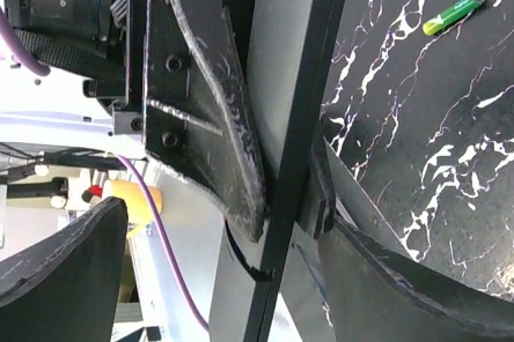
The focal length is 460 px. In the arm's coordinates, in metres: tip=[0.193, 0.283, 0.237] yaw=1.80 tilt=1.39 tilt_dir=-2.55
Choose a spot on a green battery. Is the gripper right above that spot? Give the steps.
Green battery: pixel (472, 1)
Spot straight below the gripper: (241, 226)
Offset right in the image ≈ -0.027 m, after correcting for the viewing angle (in raw pixels, the point is right of the landing spot)
Offset up in the image ≈ 0.172 m
Image right, in the arm's axes = (cos(yaw), sin(yaw)) = (cos(1.80), sin(1.80)) = (-0.227, 0.974)
Image up, in the arm's axes = (-sin(yaw), cos(yaw)) = (-0.974, -0.227)
Move = offset right · image right + offset up · image up = -0.027 · (-0.227, 0.974) + 0.172 · (-0.974, -0.227) = (-0.161, -0.065) m
Goal = tip + move = (0.193, 0.283) + (-0.161, -0.065) = (0.032, 0.218) m
Distance to move = √((-0.161)² + (-0.065)²) = 0.174 m
Lined up (within 0.02 m)? 0.174 ≥ 0.02, so no
